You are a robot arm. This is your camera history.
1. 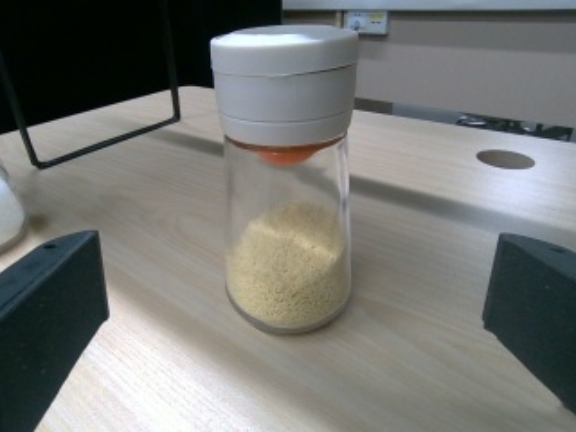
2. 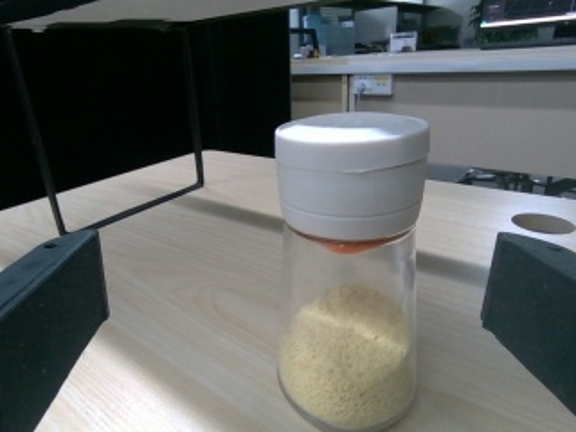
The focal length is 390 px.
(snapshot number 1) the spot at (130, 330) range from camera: 19.6 centimetres
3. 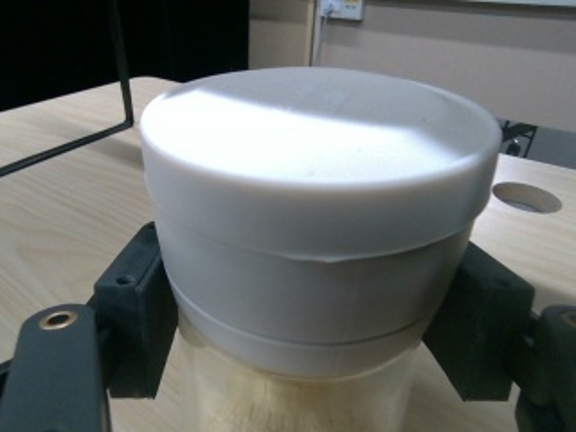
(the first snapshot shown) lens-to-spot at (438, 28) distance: 145.5 centimetres
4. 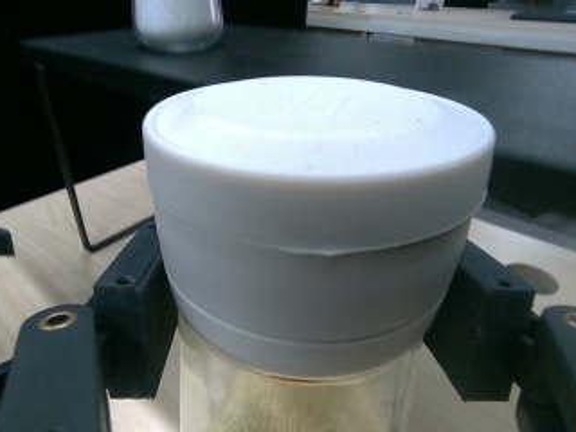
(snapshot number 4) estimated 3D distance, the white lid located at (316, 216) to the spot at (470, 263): 4.8 centimetres
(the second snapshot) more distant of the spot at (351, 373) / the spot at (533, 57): The spot at (533, 57)
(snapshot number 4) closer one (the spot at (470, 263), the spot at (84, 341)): The spot at (84, 341)
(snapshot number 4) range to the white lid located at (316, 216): 5.5 centimetres
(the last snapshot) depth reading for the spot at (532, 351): 7.4 centimetres
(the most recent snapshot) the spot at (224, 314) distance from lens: 6.8 centimetres
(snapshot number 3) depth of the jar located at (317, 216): 5.4 centimetres
